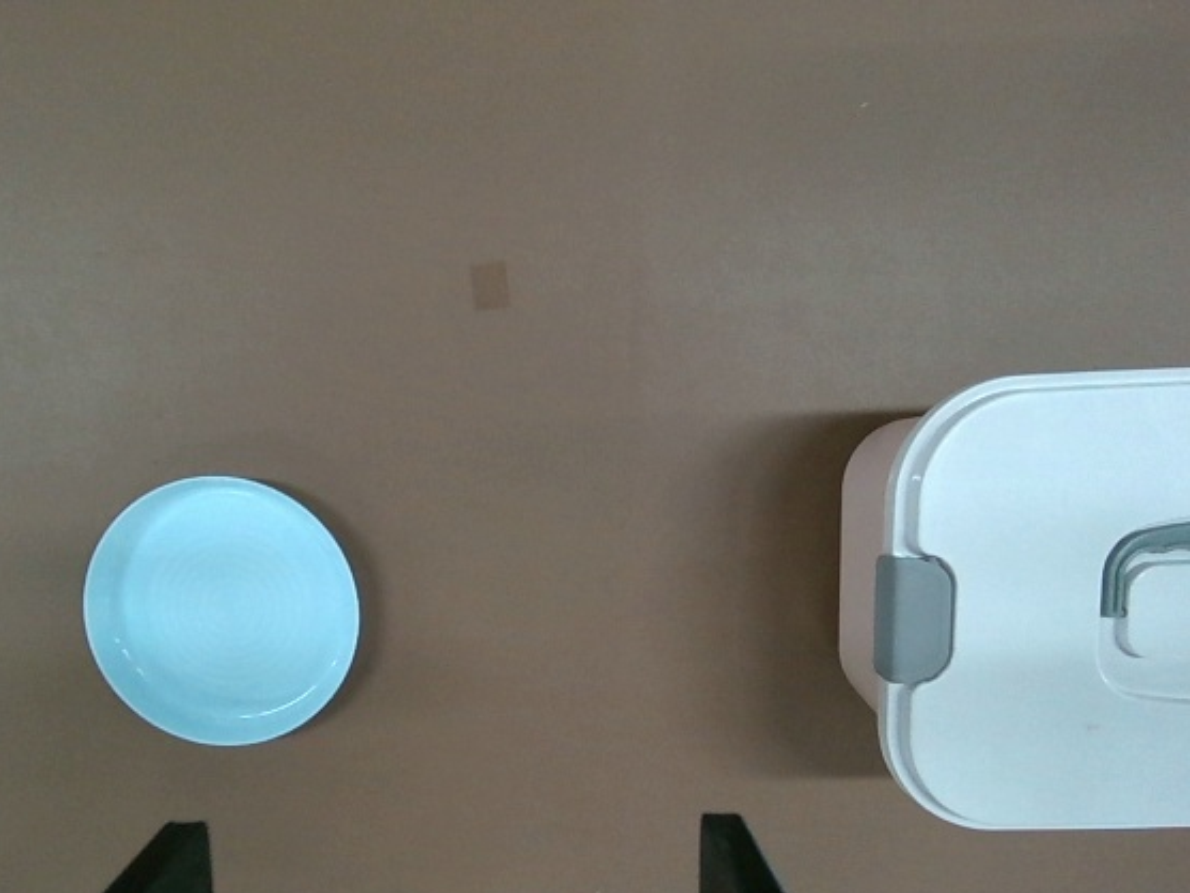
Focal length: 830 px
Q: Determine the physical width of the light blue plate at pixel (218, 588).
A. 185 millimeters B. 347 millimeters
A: A
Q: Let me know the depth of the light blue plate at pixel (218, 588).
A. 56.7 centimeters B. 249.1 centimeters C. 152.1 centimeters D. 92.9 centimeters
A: A
